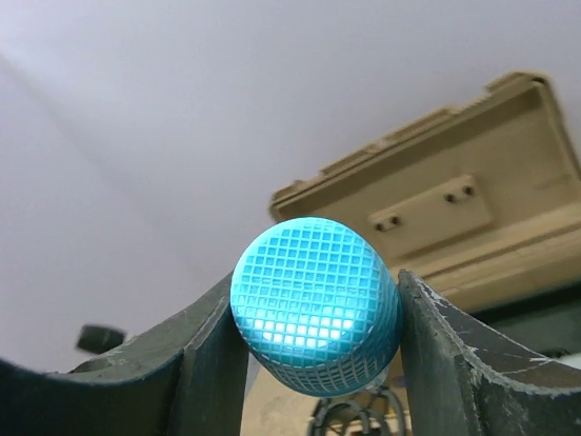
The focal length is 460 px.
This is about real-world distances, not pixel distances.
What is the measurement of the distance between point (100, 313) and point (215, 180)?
0.357m

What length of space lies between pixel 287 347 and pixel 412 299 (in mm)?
35

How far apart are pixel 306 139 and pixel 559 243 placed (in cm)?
44.0

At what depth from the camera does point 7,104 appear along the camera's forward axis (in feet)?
3.130

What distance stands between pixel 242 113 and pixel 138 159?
289 millimetres

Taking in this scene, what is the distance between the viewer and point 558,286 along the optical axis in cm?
61.6

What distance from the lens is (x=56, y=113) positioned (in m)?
0.993

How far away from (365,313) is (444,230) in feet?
2.024

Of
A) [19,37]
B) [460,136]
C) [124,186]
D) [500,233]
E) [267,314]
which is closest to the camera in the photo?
[267,314]

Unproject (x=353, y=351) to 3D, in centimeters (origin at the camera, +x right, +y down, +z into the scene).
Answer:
(1.5, 3.1, 10.4)

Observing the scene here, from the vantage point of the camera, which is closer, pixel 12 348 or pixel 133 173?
pixel 12 348

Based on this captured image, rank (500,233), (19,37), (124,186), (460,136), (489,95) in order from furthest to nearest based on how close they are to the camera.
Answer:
(124,186) → (19,37) → (500,233) → (460,136) → (489,95)

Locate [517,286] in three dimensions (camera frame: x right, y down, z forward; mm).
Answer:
(335, 102, 646)

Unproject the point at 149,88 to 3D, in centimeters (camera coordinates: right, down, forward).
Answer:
(-25.8, -23.8, 87.2)

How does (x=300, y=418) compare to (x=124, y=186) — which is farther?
(x=124, y=186)

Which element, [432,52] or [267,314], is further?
[432,52]

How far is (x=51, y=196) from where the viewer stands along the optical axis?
960 mm

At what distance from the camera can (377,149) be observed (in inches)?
24.99

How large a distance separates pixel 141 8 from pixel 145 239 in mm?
511

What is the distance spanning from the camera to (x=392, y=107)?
0.724 m

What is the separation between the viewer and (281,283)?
0.365ft

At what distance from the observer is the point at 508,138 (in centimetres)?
59.8

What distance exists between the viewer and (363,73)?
70.9cm
